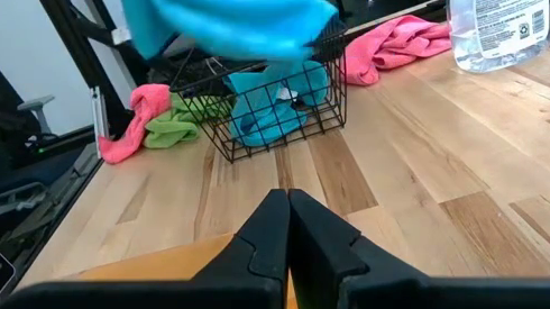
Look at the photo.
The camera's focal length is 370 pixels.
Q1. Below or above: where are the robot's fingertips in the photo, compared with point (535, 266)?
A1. Above.

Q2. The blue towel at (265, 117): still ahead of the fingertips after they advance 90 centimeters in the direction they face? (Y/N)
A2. N.

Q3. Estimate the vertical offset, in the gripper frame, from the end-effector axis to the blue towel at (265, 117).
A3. Down by 8.1 centimeters.

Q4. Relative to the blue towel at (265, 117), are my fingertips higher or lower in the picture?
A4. Lower.

